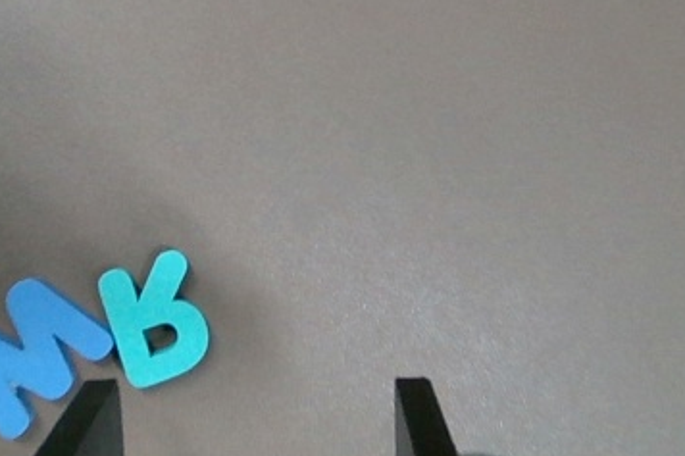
How far left/right must the TCP travel to sit in line with the teal letter? Give it in m. Leave out the unit. Use signs: + is left.
+0.031
how far forward must the claw go to be level with the teal letter
Give it in m. Leave out the unit.
0.048
